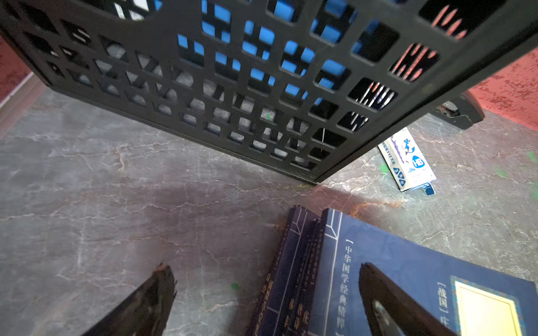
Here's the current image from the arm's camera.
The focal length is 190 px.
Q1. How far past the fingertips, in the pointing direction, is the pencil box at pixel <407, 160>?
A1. about 0.152 m

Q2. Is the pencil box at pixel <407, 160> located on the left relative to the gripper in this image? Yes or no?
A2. no

